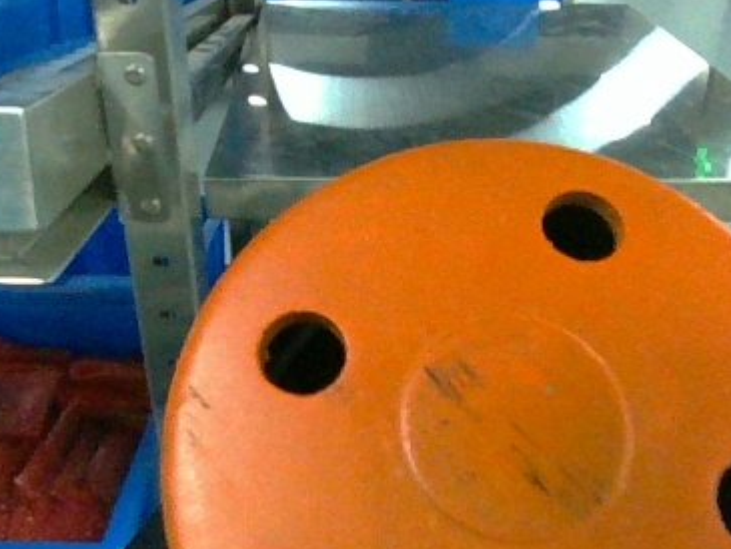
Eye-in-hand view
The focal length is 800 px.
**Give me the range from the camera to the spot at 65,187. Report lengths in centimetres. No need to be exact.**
roughly 47 cm

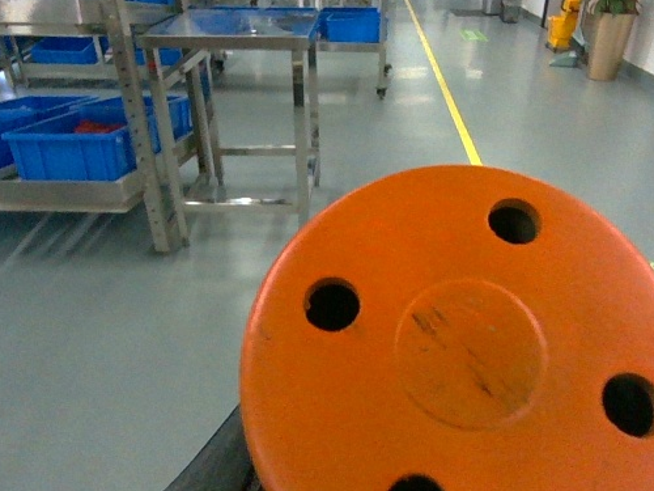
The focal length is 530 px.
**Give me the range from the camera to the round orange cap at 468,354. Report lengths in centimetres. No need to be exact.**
roughly 8 cm

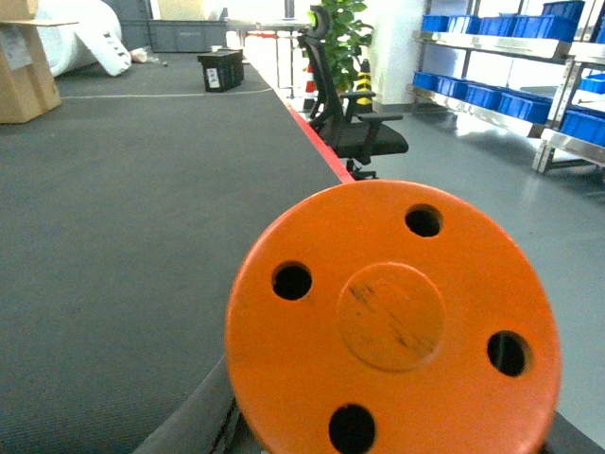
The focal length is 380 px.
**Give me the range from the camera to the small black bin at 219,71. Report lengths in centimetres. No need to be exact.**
roughly 145 cm

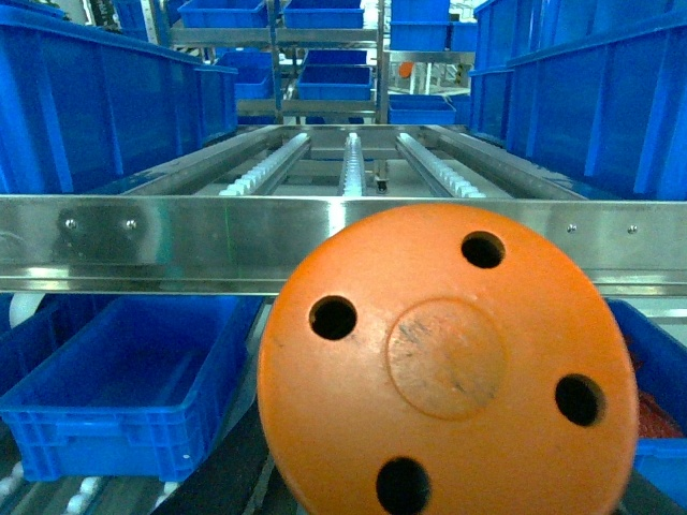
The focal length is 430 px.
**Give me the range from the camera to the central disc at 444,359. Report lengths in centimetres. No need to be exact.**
roughly 7 cm

